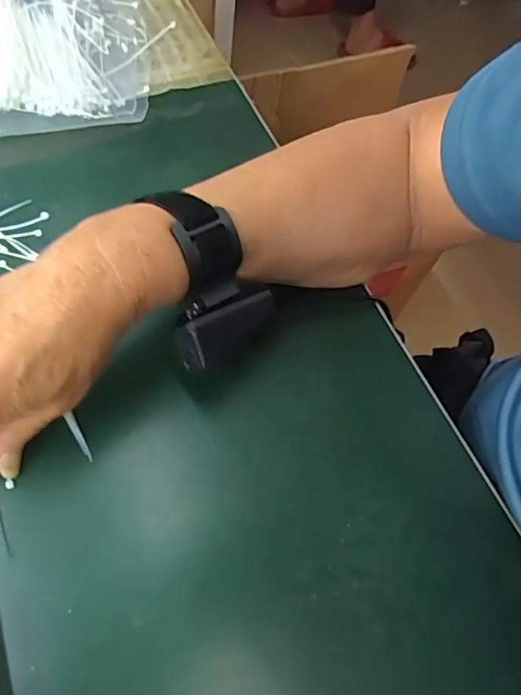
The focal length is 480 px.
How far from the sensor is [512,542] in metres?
0.28

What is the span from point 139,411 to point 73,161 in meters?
0.23

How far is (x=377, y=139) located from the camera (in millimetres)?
322

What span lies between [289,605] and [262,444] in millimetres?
95

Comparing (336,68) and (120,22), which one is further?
(336,68)

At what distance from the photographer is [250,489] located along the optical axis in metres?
0.28

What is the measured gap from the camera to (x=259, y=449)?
0.29 m

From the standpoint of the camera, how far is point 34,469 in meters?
0.27

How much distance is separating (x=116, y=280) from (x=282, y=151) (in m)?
0.14

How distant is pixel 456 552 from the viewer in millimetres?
276

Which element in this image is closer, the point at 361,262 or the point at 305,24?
the point at 361,262

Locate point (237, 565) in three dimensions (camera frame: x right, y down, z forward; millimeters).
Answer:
(-15, 127, 262)

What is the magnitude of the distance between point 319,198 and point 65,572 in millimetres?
261

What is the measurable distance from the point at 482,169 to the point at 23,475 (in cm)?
31.0

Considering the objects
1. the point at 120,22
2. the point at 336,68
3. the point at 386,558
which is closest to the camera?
the point at 386,558

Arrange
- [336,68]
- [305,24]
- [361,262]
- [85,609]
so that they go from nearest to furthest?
1. [85,609]
2. [361,262]
3. [336,68]
4. [305,24]

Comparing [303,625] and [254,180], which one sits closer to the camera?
[303,625]

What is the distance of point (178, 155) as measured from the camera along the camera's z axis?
41.4 cm

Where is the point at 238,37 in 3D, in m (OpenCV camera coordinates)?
(-0.102, -1.015, 1.744)

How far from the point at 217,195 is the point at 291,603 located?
9.15 inches

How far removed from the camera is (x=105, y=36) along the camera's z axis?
1.496ft

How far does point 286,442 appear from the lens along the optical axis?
300 millimetres

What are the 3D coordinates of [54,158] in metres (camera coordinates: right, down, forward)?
(-0.171, -0.150, 0.390)
